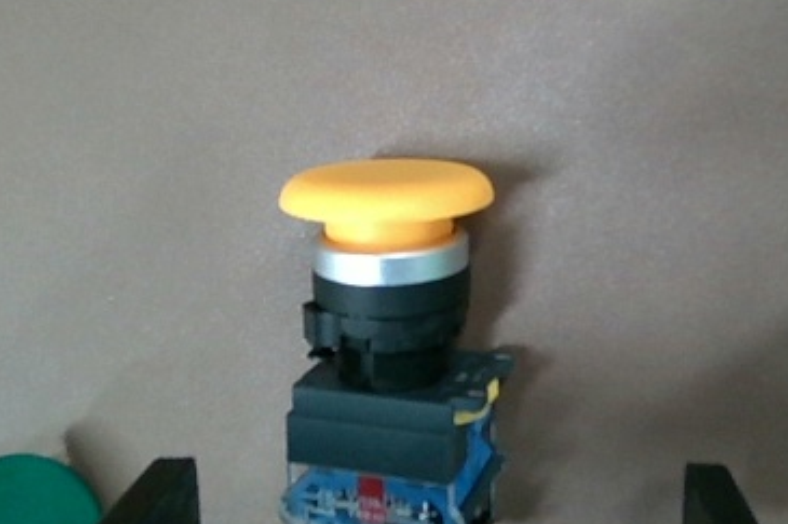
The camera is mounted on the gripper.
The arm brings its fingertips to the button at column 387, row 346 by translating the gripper 10 mm to the left, 31 mm up and 11 mm back.
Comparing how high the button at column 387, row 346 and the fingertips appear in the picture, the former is higher.
